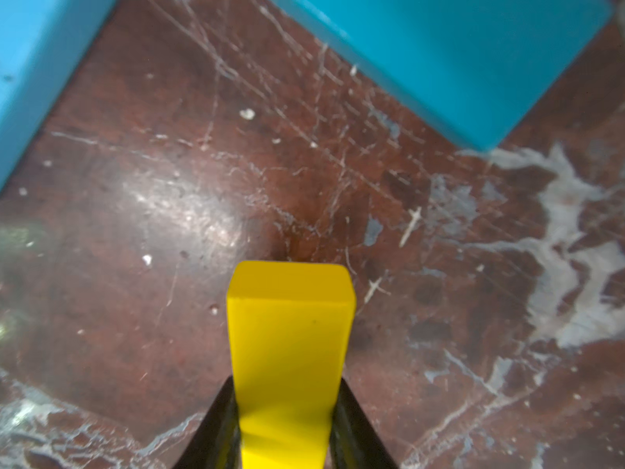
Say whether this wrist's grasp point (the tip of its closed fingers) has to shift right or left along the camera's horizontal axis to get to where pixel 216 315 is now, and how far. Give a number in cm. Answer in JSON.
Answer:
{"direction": "left", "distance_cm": 2.7}

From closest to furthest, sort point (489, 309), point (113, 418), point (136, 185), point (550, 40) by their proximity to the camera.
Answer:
point (550, 40) → point (136, 185) → point (489, 309) → point (113, 418)

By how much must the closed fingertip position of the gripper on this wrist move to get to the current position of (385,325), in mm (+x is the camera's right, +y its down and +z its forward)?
(36, -19, 6)

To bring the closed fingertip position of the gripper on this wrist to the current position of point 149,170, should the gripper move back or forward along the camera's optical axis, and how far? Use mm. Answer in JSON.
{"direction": "back", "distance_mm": 18}

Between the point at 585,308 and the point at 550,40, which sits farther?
the point at 585,308

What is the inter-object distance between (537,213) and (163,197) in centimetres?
11.4

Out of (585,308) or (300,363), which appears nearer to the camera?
(300,363)

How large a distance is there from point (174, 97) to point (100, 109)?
0.074ft

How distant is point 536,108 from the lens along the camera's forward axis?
7.5 cm

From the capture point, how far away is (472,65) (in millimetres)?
57

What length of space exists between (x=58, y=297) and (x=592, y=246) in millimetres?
186

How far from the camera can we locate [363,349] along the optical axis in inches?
4.11

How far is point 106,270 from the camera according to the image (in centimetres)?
9.0

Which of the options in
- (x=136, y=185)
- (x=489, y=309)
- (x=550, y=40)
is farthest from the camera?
(x=489, y=309)

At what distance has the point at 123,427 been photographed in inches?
4.86

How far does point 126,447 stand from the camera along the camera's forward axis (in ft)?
0.426

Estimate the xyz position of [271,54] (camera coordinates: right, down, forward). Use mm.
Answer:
(-11, -43, 67)

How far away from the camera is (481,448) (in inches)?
5.02

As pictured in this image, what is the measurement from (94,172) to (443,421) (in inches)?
6.37

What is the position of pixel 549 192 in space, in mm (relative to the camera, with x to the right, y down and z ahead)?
(67, -11, 83)

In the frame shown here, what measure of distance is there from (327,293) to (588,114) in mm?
80

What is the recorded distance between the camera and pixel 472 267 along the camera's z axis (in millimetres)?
92

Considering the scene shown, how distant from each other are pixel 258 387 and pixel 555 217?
0.099 m

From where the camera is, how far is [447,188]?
3.22 inches

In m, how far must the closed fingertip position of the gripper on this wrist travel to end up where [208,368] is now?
0.037

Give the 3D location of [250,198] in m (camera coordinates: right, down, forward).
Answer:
(-0.020, -0.010, 0.081)

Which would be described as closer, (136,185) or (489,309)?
(136,185)
